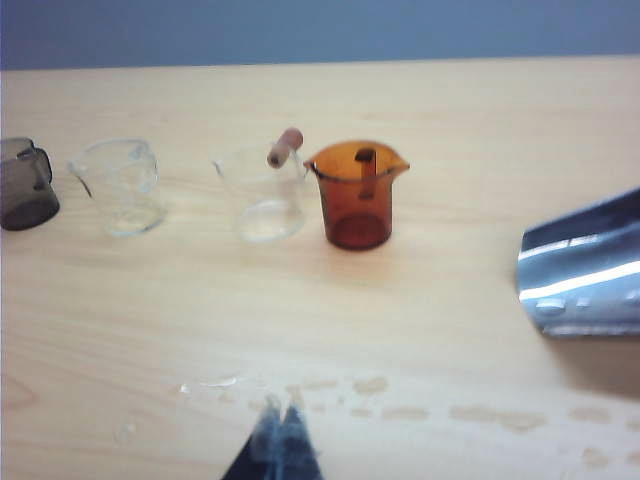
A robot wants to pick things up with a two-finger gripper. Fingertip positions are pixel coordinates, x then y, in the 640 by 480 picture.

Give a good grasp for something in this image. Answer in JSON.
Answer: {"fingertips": [[221, 199], [315, 164]]}

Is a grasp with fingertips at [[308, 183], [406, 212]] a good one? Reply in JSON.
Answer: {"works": true}

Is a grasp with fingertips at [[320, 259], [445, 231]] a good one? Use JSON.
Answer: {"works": false, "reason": "misses"}

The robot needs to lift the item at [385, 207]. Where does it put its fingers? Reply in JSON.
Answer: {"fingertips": [[294, 200], [421, 191]]}

